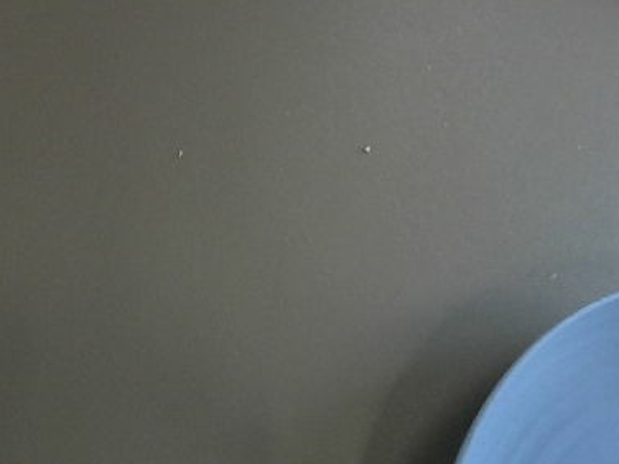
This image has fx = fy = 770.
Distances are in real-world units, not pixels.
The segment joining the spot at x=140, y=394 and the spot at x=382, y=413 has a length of 3.1 in.
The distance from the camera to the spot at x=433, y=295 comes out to 10.7 in.
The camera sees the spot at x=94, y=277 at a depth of 9.4 in.
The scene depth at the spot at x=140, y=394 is 9.2 in.
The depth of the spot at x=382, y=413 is 10.0 in.
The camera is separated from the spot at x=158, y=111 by 10.3 in.
